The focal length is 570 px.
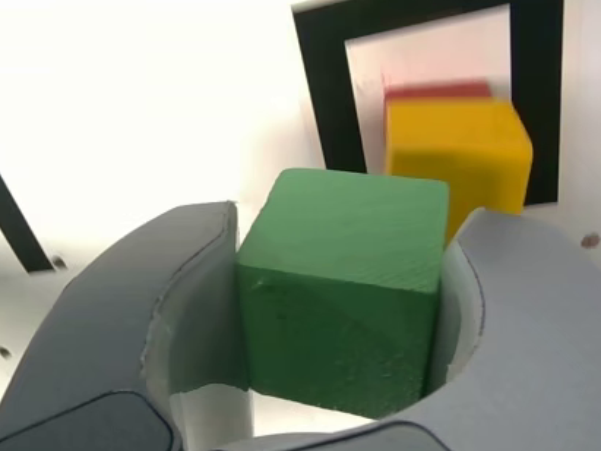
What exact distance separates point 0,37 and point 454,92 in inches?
7.88

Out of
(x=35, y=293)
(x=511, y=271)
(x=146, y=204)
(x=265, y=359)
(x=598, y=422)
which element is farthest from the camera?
(x=35, y=293)

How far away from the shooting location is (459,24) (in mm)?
231

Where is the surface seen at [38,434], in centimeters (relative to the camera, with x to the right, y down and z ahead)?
(-3.2, 2.6, 6.6)

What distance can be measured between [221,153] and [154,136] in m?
0.033

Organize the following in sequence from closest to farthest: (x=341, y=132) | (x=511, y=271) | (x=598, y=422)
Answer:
(x=598, y=422), (x=511, y=271), (x=341, y=132)

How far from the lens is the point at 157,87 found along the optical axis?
25.6cm

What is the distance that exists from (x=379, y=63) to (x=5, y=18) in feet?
0.541

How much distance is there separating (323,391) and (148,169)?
191mm

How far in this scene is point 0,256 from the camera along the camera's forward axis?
32.2 cm

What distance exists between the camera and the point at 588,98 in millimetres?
242

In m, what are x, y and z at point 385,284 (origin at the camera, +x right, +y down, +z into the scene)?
(0.014, 0.010, 0.101)

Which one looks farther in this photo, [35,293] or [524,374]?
[35,293]

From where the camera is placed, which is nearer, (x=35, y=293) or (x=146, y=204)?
(x=146, y=204)

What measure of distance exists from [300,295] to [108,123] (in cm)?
19.6

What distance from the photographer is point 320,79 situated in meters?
0.248

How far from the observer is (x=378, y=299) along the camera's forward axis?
10.2cm

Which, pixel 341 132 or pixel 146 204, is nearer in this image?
pixel 341 132

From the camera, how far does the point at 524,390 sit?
0.067 meters

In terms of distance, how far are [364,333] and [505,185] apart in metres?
0.090

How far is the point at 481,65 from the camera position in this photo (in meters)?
0.238

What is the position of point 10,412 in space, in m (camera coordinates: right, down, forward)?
(-0.038, 0.024, 0.069)

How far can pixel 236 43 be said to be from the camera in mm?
242
